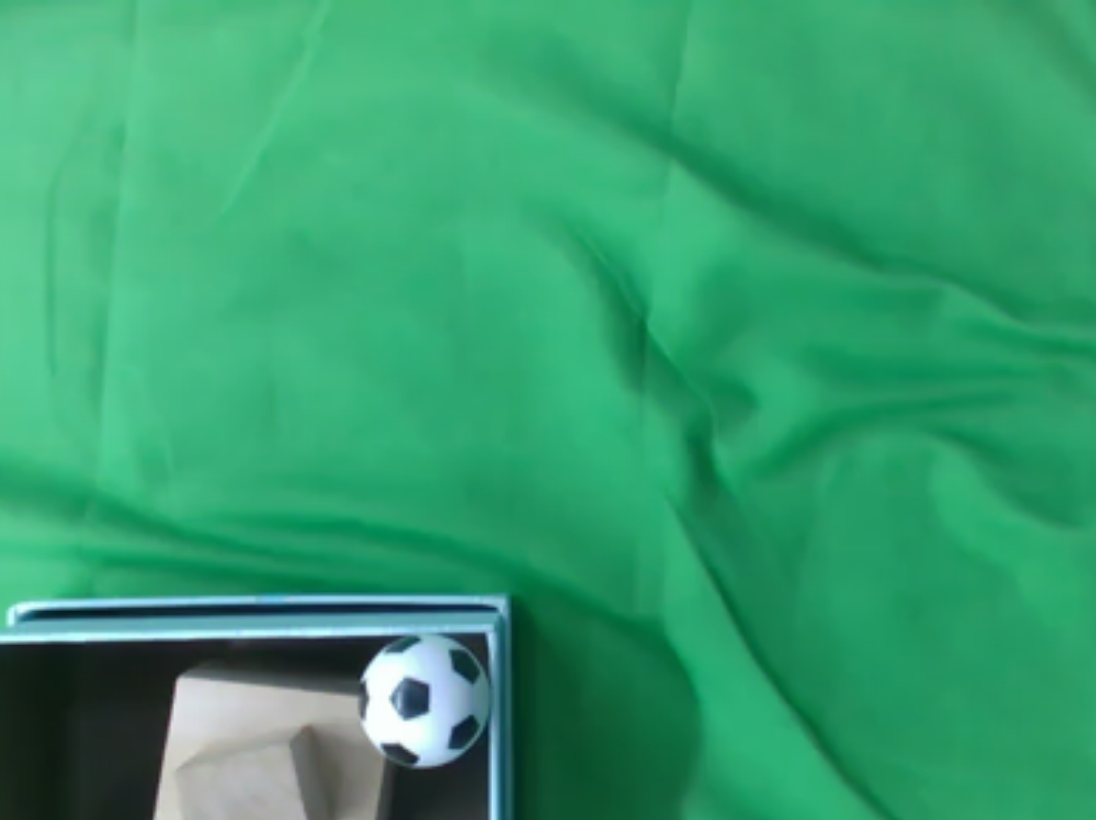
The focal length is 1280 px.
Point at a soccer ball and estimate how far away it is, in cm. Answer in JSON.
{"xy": [424, 685], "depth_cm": 33.0}
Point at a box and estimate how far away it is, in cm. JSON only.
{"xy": [66, 679], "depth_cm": 41.2}
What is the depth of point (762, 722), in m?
0.42
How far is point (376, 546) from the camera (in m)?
0.42
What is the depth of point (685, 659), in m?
0.42
